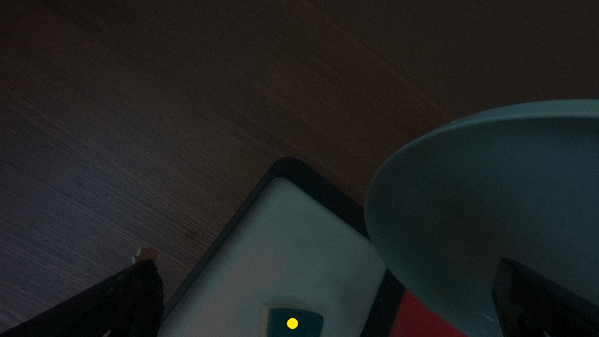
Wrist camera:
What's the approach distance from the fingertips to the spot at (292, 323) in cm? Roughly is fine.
13
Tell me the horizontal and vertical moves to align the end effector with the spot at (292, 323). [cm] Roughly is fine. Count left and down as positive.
[3, 19]
